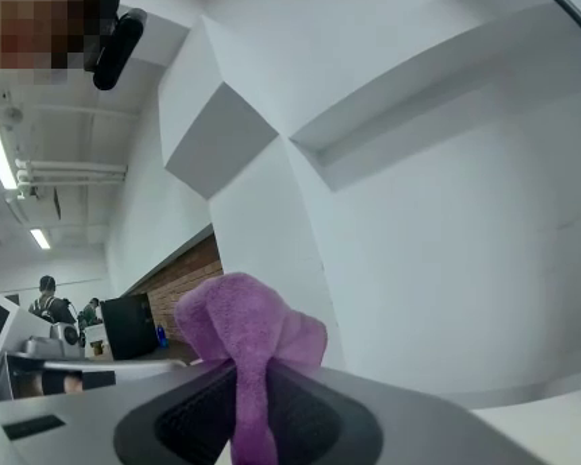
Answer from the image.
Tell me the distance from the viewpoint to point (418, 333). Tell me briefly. The camera sees point (418, 333) at a depth of 0.50 m.
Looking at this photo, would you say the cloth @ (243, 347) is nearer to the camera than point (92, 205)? Yes.
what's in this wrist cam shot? A gripper with dark fingertips is holding up a soft fabric item in a white-walled room, with people and equipment in the background at left.
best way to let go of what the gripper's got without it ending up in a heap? Lower it to the surface, then open slowly.
